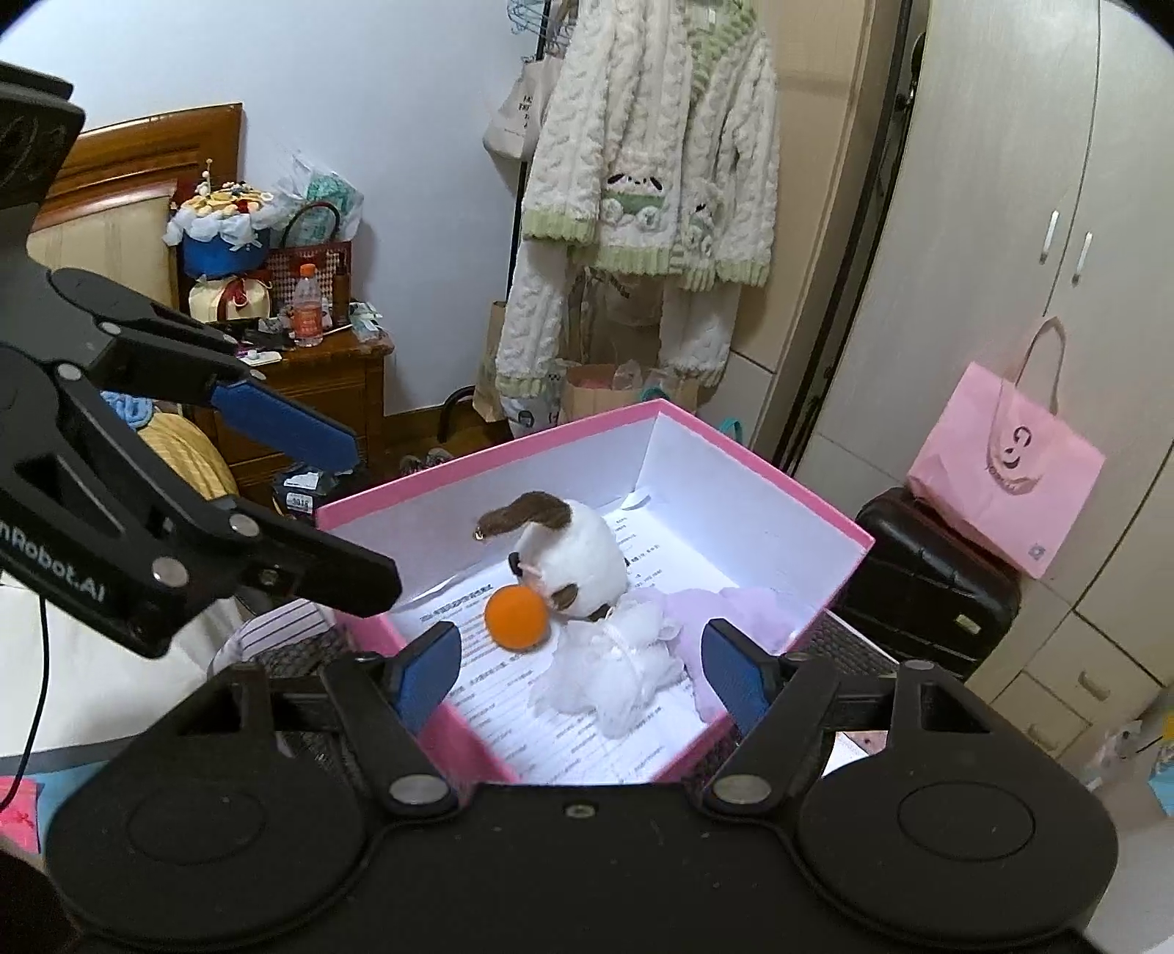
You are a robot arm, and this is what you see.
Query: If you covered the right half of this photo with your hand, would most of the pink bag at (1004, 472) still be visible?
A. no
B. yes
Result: A. no
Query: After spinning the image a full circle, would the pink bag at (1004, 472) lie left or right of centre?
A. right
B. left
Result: A. right
